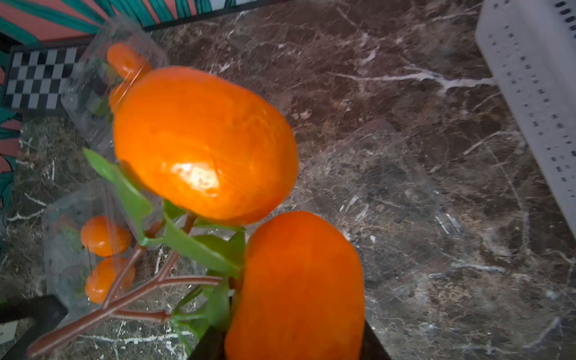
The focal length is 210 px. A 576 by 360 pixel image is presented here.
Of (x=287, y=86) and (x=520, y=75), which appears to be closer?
(x=520, y=75)

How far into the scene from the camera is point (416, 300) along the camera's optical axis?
0.24 m

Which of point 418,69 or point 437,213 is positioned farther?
point 418,69

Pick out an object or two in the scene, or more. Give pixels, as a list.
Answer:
- basket [547,107]
- orange [203,143]

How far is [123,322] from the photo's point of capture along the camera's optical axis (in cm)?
33.0

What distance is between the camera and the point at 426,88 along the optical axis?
0.27 m

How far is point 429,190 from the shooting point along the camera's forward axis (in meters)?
0.25

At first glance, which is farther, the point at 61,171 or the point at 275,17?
the point at 61,171

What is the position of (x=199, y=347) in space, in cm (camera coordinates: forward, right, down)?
(6.3, -2.7, 4.8)

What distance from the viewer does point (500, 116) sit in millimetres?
243

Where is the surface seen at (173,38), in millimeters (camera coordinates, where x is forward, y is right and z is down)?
(382, -206, -235)

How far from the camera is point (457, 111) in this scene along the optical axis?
0.834 ft

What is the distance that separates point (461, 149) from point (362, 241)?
0.15 m

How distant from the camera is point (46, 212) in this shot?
38.1 centimetres

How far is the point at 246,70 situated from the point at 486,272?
0.39 metres

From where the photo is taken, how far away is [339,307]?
6.1 cm

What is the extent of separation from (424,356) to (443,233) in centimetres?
12.8

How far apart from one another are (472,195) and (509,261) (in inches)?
2.80
